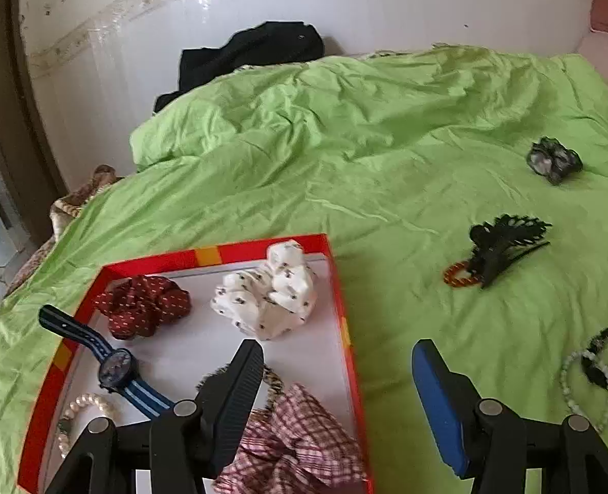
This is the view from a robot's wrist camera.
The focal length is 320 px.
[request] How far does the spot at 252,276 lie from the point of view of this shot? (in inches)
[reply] 10.3 inches
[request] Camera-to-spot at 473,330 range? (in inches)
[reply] 8.3 inches
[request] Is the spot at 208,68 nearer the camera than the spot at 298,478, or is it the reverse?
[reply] The spot at 298,478
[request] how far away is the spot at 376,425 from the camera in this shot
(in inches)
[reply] 6.7 inches
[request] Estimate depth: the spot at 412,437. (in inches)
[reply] 6.2 inches
